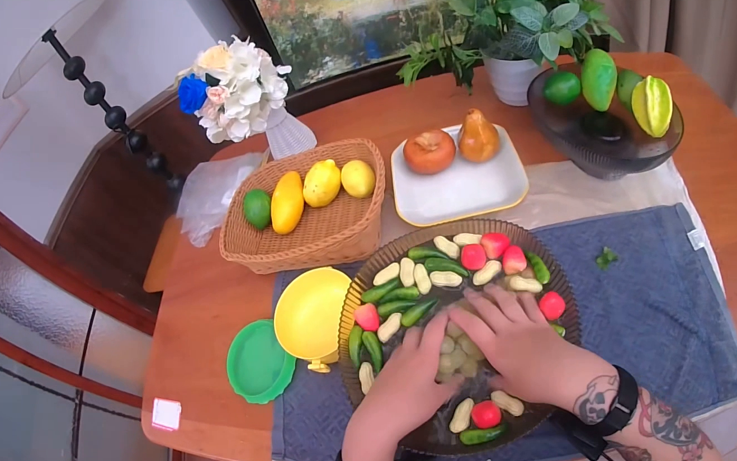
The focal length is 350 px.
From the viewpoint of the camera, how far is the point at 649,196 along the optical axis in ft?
1.313

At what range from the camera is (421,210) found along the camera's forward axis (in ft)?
1.714

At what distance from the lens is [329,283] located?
18.83 inches

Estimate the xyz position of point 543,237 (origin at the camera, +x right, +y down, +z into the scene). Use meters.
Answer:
(0.245, 0.007, 0.440)

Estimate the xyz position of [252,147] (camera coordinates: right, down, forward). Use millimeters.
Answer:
(-279, -203, 782)

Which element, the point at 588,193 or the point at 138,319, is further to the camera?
the point at 138,319

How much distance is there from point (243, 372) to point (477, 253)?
15.24 inches

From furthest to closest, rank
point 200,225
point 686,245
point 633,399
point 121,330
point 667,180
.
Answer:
point 121,330, point 200,225, point 667,180, point 686,245, point 633,399

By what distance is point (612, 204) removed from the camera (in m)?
0.425

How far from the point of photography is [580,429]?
0.221 meters

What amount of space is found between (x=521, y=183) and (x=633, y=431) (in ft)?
1.189

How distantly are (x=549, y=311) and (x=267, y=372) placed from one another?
39.6 cm

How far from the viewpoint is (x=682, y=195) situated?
37.5 cm

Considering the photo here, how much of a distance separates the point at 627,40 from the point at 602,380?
106.7cm

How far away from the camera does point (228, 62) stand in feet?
1.537

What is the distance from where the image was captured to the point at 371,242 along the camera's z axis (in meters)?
0.483

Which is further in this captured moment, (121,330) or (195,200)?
(121,330)

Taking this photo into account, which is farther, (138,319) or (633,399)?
(138,319)

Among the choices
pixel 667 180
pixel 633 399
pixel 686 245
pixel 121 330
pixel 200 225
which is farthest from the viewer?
pixel 121 330

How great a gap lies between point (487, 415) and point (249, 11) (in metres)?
0.994

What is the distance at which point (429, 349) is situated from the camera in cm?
33.7

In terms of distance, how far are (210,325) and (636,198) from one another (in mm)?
746

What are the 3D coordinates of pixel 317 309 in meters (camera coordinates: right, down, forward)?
(-0.071, 0.107, 0.458)
